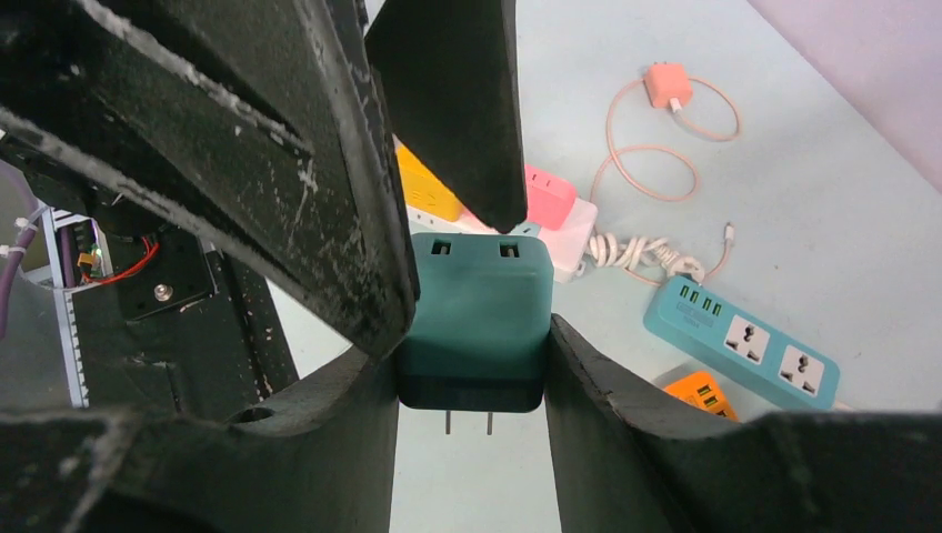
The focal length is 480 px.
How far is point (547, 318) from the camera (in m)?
0.124
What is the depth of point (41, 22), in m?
0.071
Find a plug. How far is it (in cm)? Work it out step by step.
Pixel: (477, 317)
Edge pixels: (469, 410), (477, 236)
Size in pixels = √((477 - 469)² + (410 - 236)²) = 174 px
Real size ≈ 4.7 cm
Depth = focal length · real size / size in pixels = 480 · 4.7 / 174 = 13.0 cm
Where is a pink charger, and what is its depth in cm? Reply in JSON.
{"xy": [665, 84], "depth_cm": 53.4}
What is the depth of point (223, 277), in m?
0.416
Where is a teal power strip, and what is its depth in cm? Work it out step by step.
Pixel: (742, 342)
Edge pixels: (655, 298), (835, 399)
Size in pixels = √((835 - 655)² + (399 - 298)²) = 206 px
Real size ≈ 16.4 cm
Depth = focal length · real size / size in pixels = 480 · 16.4 / 206 = 38.2 cm
